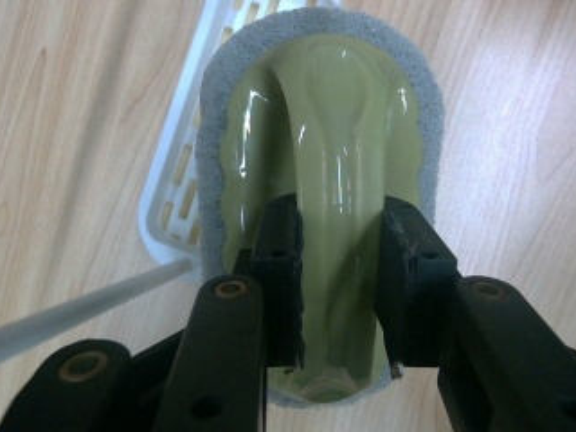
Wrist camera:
sensor-to-pixel <317, 231> distance: 92 mm.
sensor-to-pixel <512, 238> distance: 201 mm.
sensor-to-pixel <486, 216> distance: 202 mm.
sensor-to-pixel <278, 279> distance: 77 mm.
